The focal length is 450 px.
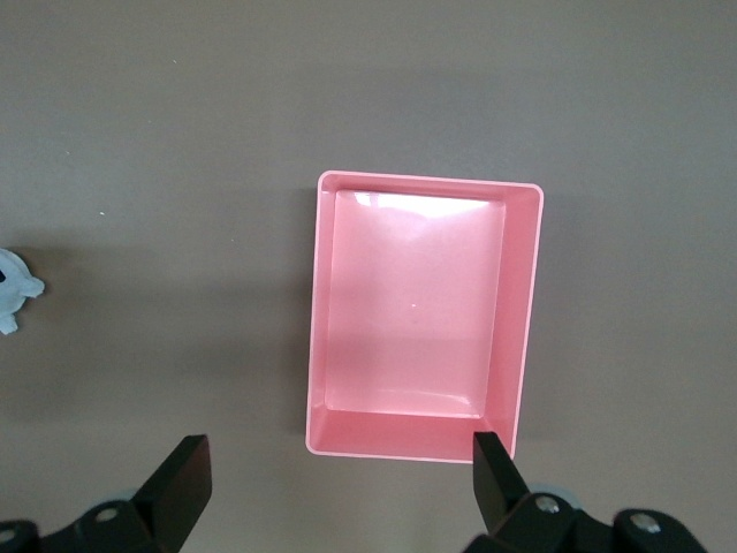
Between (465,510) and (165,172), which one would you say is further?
(465,510)

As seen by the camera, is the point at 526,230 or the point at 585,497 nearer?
the point at 526,230

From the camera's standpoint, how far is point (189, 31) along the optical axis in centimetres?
54.2

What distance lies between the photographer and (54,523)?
63.2cm

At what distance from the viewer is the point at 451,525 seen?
0.628 m

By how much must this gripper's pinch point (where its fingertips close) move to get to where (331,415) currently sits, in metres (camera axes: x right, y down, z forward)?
(-0.043, 0.123, 0.429)

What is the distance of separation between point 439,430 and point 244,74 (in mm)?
512

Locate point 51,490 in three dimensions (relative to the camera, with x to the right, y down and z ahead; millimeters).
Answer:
(-454, 301, 626)

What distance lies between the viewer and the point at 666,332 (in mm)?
587

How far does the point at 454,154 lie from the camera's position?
1.835 ft

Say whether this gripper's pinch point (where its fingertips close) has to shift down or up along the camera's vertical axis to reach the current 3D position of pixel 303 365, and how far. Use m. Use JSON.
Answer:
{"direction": "down", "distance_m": 0.058}

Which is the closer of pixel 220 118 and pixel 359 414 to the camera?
pixel 220 118

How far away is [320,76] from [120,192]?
296mm

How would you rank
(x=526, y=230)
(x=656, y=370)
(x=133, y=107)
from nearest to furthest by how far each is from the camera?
(x=526, y=230) → (x=133, y=107) → (x=656, y=370)

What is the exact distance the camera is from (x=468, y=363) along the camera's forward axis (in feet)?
1.954

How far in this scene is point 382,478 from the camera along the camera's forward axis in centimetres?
61.9

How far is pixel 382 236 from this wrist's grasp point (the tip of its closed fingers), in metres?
0.428

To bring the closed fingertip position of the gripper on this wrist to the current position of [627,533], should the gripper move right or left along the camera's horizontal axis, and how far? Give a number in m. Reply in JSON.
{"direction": "right", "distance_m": 0.064}

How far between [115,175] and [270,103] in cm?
22.0

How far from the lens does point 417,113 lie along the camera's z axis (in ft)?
1.814

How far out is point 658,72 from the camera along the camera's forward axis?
0.543 meters

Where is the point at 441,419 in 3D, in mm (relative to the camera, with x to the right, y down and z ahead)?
(95, 190, 599)

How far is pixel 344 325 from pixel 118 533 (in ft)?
1.631

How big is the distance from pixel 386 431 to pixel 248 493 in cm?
23.0

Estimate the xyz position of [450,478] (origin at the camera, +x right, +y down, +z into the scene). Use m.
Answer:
(0.111, 0.279, 0.618)

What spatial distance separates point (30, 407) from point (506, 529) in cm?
72.8

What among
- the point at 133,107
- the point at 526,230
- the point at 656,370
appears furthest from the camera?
the point at 656,370
